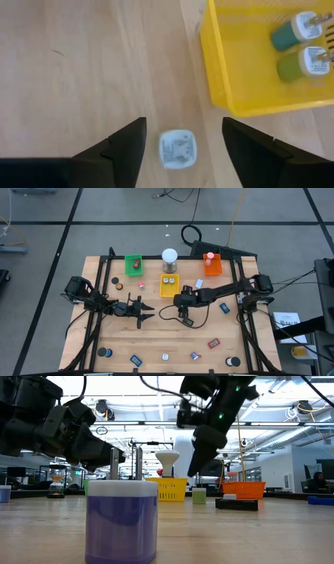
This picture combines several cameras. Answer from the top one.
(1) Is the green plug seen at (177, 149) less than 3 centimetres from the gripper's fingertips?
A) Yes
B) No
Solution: B)
